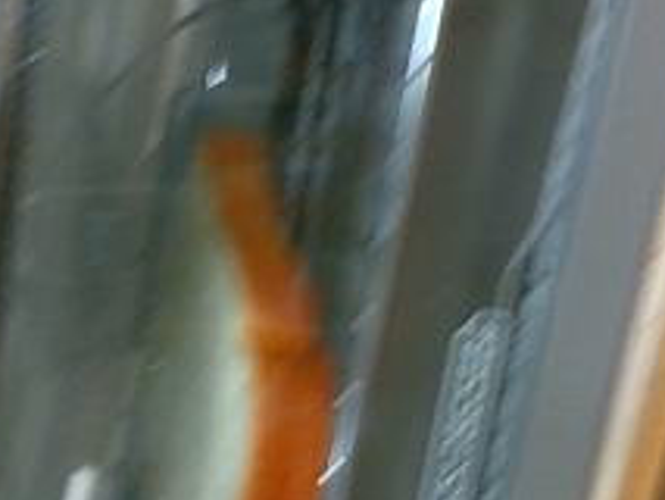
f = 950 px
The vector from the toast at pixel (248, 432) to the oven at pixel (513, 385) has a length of 7 cm.
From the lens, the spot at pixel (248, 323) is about 24 cm away.
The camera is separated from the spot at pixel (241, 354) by 23 cm.
